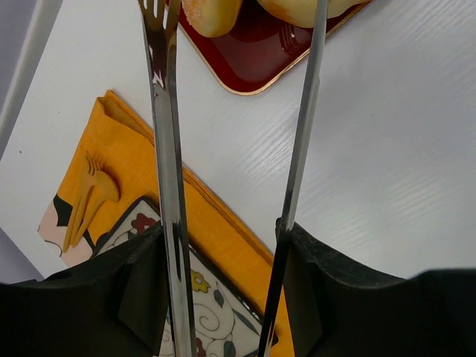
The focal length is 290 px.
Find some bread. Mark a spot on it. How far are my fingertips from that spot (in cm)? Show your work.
Where the fingertips would meet: at (228, 214), depth ≈ 14.9 cm
Bread: at (212, 18), depth ≈ 17.0 cm
Ahead = object depth − fingertip depth = 17.0 − 14.9 = 2.1 cm
Right of the fingertips ≈ -1.1 cm
Down from the fingertips ≈ -11.3 cm
Total distance = √(ahead² + right² + down²) = √(2.1² + (-1.1)² + (-11.3)²) = 11.5 cm
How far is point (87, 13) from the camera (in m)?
0.271
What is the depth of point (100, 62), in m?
0.285
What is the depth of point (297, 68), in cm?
21.5
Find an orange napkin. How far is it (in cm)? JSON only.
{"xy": [116, 137], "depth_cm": 29.4}
